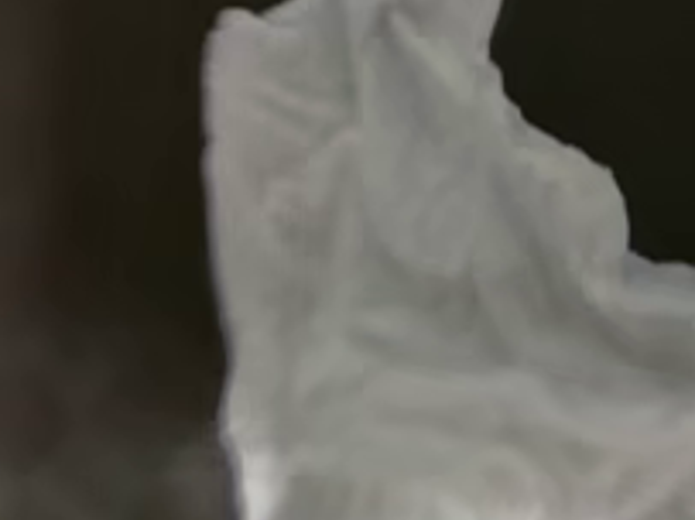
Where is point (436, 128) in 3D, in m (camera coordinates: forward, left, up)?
(0.119, -0.010, 0.014)

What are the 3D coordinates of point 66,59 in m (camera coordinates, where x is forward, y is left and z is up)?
(0.139, 0.035, 0.025)

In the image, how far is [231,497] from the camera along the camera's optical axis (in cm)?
13.8

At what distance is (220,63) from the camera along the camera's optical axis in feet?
0.409

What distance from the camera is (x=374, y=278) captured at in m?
0.121

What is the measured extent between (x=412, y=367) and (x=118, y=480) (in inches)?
1.69

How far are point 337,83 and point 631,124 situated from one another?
36mm

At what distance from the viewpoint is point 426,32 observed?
4.71 inches

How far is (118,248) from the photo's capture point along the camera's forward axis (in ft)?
0.453

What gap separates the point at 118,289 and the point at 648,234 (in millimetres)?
65

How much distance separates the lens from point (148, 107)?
138 millimetres

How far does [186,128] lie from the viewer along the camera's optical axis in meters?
0.137

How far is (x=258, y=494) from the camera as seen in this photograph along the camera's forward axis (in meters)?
0.125

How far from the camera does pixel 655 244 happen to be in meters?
0.131

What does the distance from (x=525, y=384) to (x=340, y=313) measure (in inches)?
0.84

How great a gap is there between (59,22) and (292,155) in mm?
39

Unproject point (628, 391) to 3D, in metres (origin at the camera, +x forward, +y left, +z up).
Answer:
(0.117, -0.030, -0.014)
